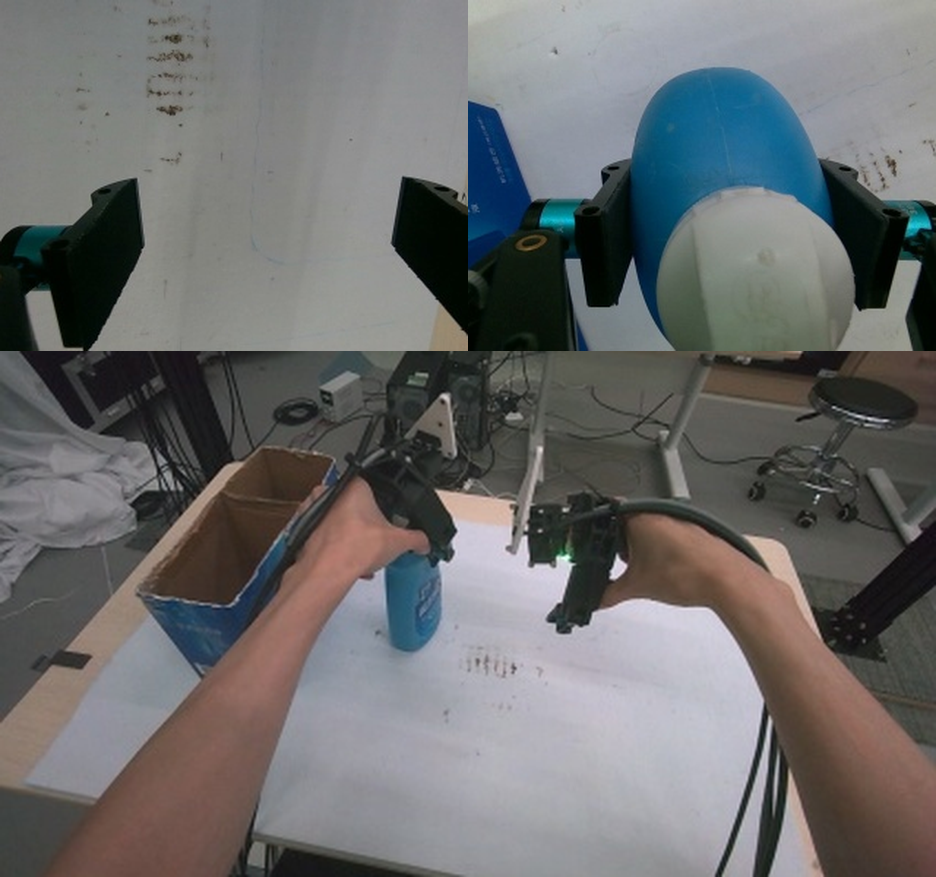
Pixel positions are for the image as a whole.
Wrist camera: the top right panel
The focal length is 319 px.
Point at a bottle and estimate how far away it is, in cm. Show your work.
Position in the image: (720, 138)
Edges: (632, 209), (830, 209)
Apparent size = 830 - 632 = 198 px
Physical size ≈ 5.7 cm
Distance = focal length * physical size / apparent size = 319 * 5.7 / 198 = 9.2 cm
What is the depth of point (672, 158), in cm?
8.6
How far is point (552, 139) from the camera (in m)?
0.239
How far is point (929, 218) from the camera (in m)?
0.083
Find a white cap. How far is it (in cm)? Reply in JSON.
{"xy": [758, 270], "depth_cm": 5.4}
